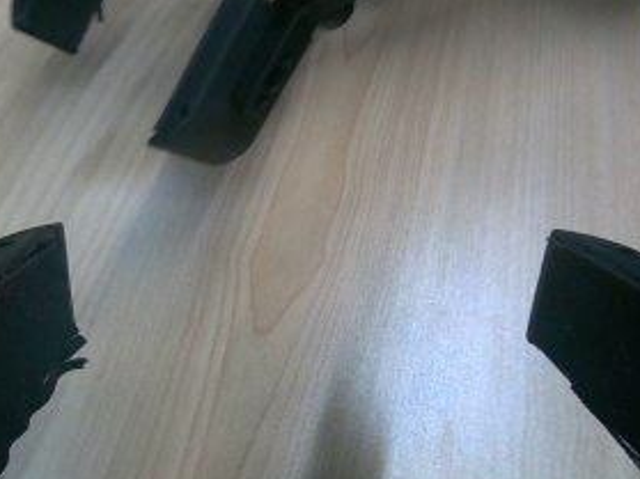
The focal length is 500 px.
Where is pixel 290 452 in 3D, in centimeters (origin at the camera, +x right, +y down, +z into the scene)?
(-0.9, 5.9, 13.9)

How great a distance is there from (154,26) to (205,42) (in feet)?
0.414

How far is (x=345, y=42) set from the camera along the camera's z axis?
22.0cm

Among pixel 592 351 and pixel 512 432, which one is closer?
pixel 592 351

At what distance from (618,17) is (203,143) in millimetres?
232

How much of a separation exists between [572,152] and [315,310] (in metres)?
0.123

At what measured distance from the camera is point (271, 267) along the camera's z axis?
16.4 centimetres

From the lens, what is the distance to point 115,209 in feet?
0.542

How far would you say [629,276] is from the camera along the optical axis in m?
0.077

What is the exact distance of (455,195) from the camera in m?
0.188

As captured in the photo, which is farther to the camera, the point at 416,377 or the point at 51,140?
the point at 51,140

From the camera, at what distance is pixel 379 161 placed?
19.1cm

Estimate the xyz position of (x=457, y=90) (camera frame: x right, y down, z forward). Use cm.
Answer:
(5.6, -6.2, 21.4)

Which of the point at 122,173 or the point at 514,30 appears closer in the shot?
the point at 122,173

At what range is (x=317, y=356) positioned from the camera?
0.153 meters

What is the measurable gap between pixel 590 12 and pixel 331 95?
0.458 ft

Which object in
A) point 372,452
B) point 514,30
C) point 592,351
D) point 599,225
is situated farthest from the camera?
point 514,30

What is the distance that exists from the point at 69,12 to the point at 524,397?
18.8 centimetres

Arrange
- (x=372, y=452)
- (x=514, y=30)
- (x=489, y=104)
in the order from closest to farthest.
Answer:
(x=372, y=452), (x=489, y=104), (x=514, y=30)

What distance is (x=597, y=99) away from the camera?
22.2cm

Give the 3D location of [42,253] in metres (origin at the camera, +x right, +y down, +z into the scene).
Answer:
(-0.043, 0.002, 0.073)

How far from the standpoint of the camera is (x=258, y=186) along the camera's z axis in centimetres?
17.8

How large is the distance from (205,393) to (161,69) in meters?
0.132
